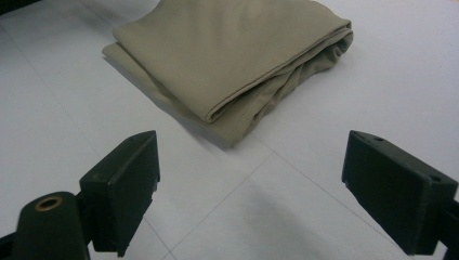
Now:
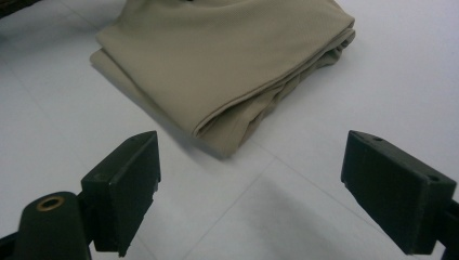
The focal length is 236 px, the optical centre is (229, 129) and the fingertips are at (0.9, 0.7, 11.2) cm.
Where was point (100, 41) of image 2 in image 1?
[116, 36]
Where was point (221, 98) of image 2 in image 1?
[232, 85]
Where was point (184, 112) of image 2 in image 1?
[198, 98]
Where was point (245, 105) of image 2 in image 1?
[252, 97]
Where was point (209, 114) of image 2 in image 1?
[223, 99]
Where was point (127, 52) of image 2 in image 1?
[144, 45]
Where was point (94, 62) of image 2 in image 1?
[107, 54]
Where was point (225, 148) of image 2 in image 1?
[231, 137]
